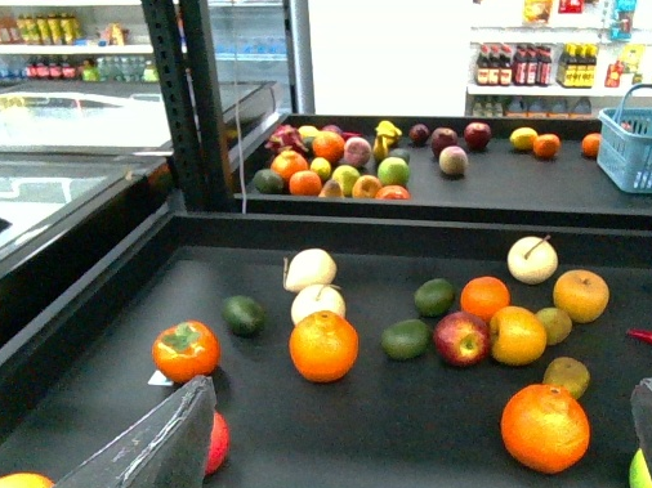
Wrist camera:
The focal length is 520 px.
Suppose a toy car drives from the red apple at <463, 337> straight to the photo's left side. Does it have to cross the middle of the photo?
yes
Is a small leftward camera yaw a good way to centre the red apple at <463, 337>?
no
